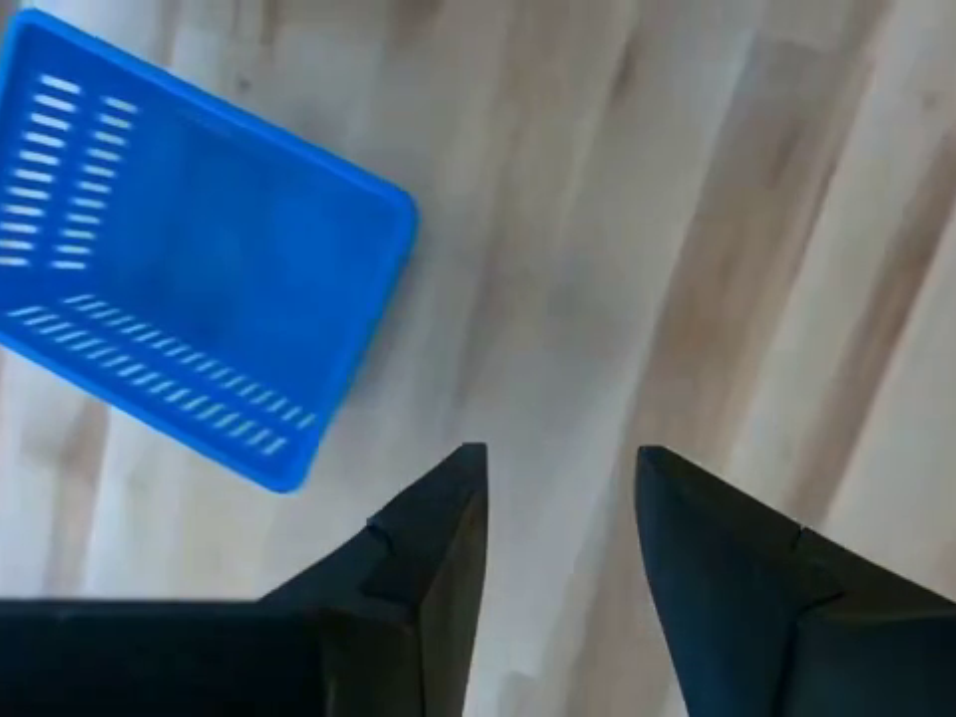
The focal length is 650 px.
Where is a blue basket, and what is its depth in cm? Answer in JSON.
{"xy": [176, 257], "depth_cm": 27.8}
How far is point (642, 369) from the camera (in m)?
0.261
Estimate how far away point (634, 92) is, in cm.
24.5
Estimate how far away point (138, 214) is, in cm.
27.6
